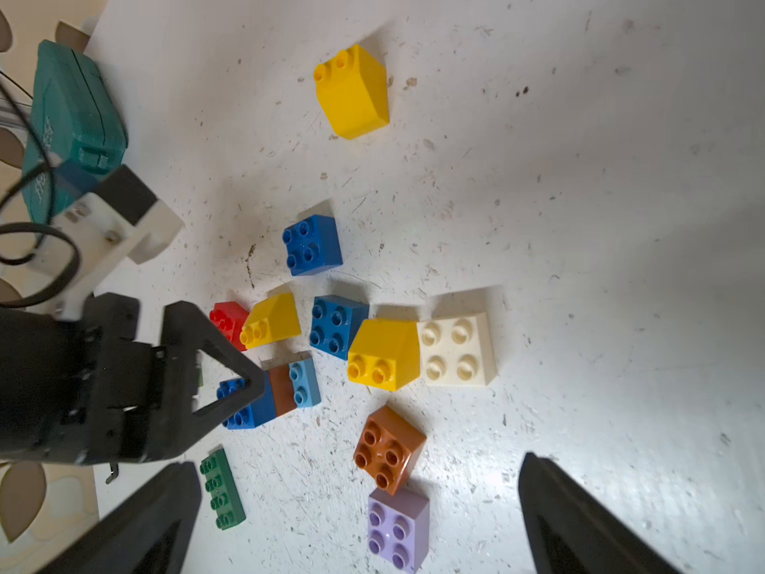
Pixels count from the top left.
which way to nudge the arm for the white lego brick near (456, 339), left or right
Right.
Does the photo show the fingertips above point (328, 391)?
No.
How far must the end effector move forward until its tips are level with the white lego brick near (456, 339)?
0.074m.
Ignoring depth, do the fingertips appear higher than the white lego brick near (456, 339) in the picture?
No.
